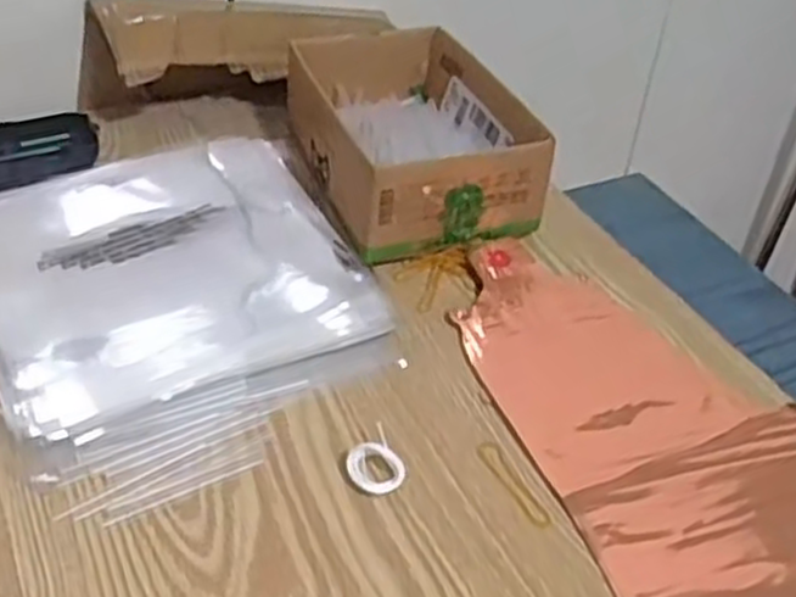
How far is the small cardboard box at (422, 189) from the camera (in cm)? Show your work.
Edge pixels: (295, 138), (555, 138)
Actual span ≈ 17.8 cm
Apparent span = 555 − 295 = 260 px
Focal length ≈ 930 px
Distance from the camera = focal length × actual span / apparent span = 930 × 17.8 / 260 = 63.7 cm
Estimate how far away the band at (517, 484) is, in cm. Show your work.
Edge pixels: (482, 443), (546, 527)
Actual span ≈ 5.1 cm
Apparent span = √((546 − 482)² + (527 − 443)²) = 106 px
Distance from the camera = focal length × actual span / apparent span = 930 × 5.1 / 106 = 44.7 cm
